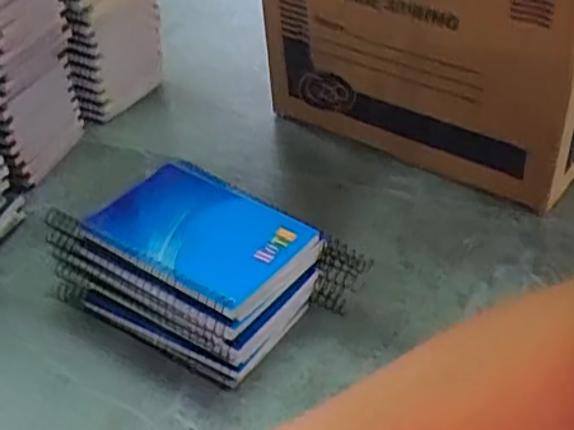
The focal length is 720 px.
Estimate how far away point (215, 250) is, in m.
0.442
